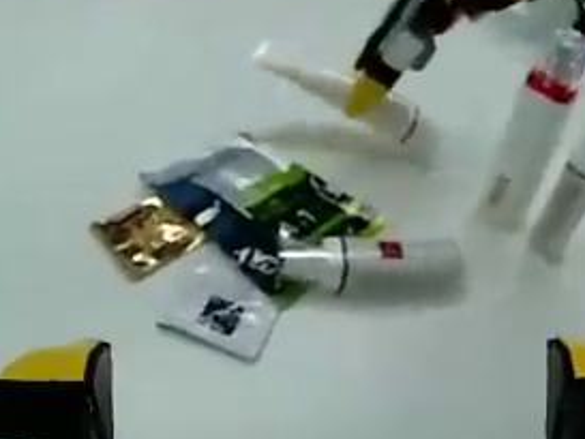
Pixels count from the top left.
What's the 3D distance the spot at (161, 281) to the sachets at (230, 225)?
=> 6.6 cm
how far is it the white table at (13, 183) to the spot at (418, 386)
=> 33.2 cm
What distance separates the sachets at (230, 225) from the camera?
=> 31.7 cm
depth of the spot at (161, 281)
=> 27.7 cm
Could you estimate how far the white table at (13, 183) is from the camera?
=> 32.2 cm
Which of the spot at (388, 228) and the spot at (506, 343) is at the greater distance from the camera?
=> The spot at (388, 228)
What's the distance between the spot at (506, 343) and the spot at (1, 245)?
=> 34.7 cm
